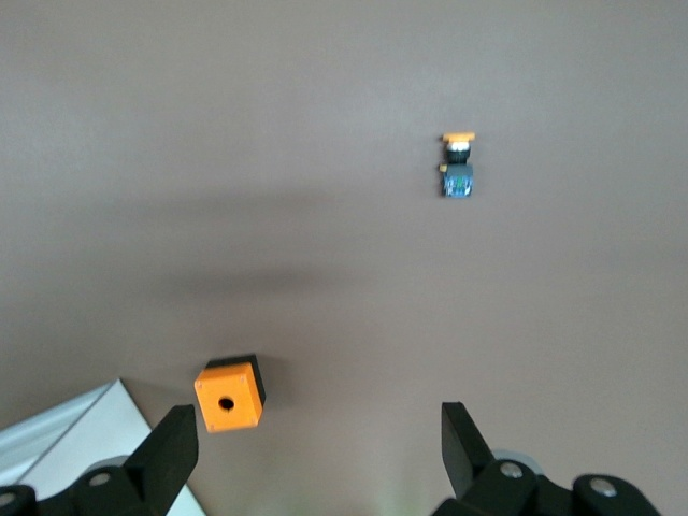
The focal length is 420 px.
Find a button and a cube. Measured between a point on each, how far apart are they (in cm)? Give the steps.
Button: pixel (457, 166), depth ≈ 52.0 cm
Cube: pixel (230, 396), depth ≈ 55.7 cm
Difference in the image plane ≈ 42.0 cm
Depth difference = 55.7 − 52.0 = 3.7 cm
Straight-line distance = √(difference in the image plane² + depth difference²) = √(42.0² + 3.7²) = 42.2 cm
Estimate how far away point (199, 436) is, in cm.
64.8
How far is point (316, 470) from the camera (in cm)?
66.3
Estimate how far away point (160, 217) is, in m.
0.559
